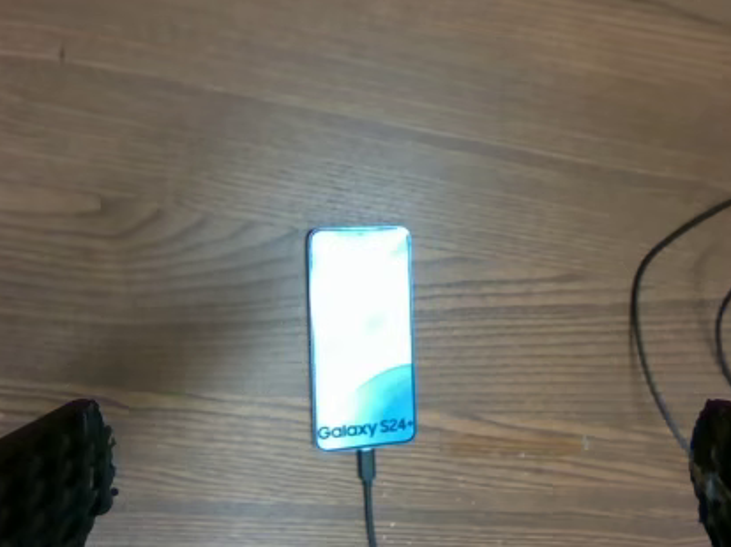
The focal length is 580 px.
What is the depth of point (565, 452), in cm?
46.3
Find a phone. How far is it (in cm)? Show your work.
Location: (361, 325)
Edges: (358, 229), (364, 447)
Size in the image = sqrt((364 - 358)^2 + (447 - 229)^2) = 218 px
Real size: about 15.7 cm
Distance = focal length * real size / size in the image = 580 * 15.7 / 218 = 41.8 cm
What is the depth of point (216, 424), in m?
0.39
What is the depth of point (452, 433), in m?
0.44
